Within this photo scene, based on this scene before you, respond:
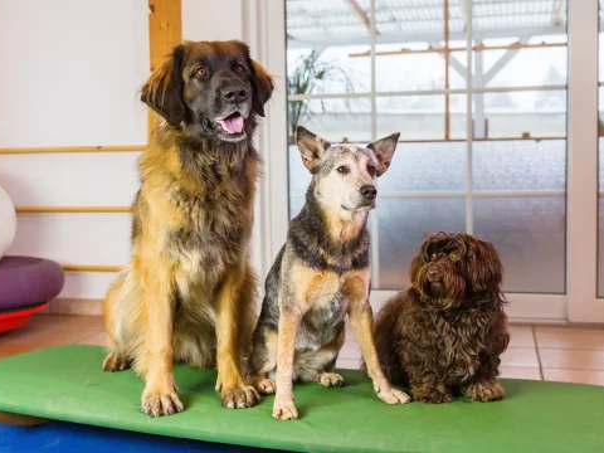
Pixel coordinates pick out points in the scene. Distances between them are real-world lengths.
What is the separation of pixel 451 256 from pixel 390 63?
246cm

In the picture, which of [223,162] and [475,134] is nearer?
[223,162]

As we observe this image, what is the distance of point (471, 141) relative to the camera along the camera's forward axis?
13.1 feet

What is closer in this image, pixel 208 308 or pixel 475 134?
pixel 208 308

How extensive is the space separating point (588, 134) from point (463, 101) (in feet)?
2.30

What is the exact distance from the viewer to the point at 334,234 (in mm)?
1911

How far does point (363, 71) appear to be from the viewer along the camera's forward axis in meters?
4.18

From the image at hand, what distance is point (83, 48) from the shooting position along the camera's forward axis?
167 inches

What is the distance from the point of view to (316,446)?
1763mm

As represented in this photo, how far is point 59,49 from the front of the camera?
14.1ft

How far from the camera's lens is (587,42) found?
3716 millimetres

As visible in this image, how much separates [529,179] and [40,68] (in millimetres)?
2999

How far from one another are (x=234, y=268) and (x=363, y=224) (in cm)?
45

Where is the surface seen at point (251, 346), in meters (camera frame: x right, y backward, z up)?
(-0.17, -2.31, -0.39)

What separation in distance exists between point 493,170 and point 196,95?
245cm

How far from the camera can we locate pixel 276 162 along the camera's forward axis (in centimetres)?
415

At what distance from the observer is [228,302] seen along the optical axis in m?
2.17

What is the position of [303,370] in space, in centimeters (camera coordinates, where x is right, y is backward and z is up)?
(1, -222, -45)

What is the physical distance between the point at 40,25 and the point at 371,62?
203cm

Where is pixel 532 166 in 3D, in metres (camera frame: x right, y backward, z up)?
(1.31, -3.98, 0.34)

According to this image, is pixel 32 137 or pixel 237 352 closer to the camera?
pixel 237 352
